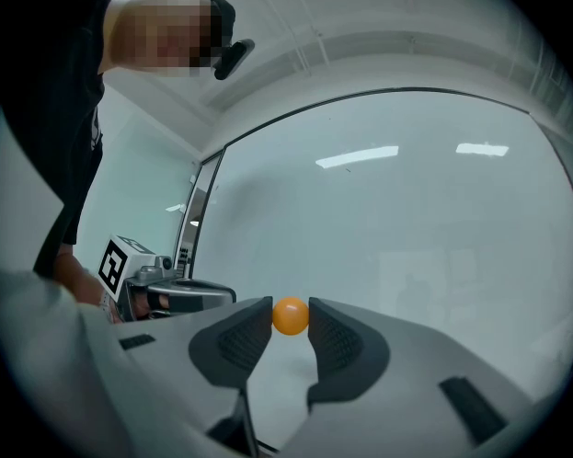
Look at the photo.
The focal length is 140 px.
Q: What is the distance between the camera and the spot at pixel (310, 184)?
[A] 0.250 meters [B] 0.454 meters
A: [A] 0.250 meters
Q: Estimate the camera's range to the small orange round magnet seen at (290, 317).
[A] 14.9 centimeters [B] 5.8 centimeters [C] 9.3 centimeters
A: [C] 9.3 centimeters
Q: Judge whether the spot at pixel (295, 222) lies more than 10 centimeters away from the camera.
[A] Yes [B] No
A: [A] Yes
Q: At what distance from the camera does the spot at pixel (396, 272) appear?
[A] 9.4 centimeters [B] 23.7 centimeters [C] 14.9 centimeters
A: [C] 14.9 centimeters
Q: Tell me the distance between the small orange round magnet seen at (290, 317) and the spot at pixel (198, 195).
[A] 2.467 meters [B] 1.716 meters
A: [B] 1.716 meters
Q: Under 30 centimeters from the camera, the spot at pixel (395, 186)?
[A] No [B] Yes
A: [B] Yes
